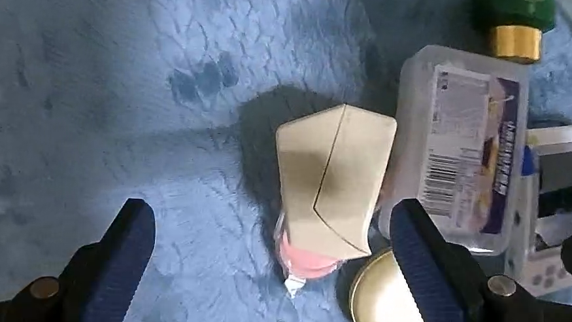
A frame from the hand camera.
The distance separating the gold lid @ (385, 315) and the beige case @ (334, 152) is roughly 8.5 centimetres.
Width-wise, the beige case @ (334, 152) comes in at 3.9 centimetres.
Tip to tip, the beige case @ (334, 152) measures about 5.7 centimetres.
